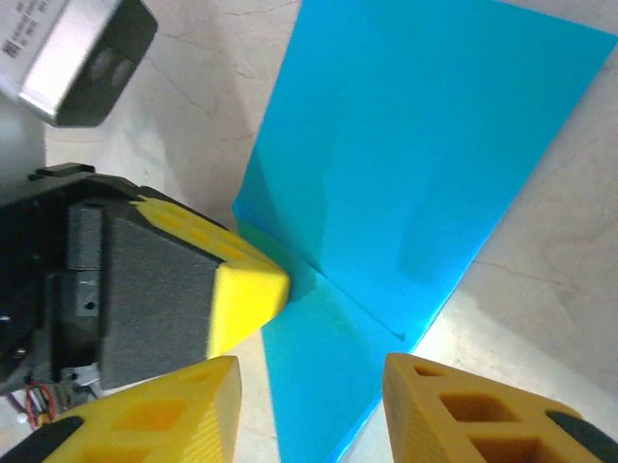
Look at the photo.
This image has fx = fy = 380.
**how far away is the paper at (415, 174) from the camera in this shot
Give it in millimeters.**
115 millimeters

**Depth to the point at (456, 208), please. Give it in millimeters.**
109 millimeters

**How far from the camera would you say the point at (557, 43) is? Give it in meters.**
0.090 meters

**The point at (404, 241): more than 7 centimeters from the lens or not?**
yes

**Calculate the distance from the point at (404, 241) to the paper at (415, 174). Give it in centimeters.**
2.1 centimeters

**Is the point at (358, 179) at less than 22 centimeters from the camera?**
yes

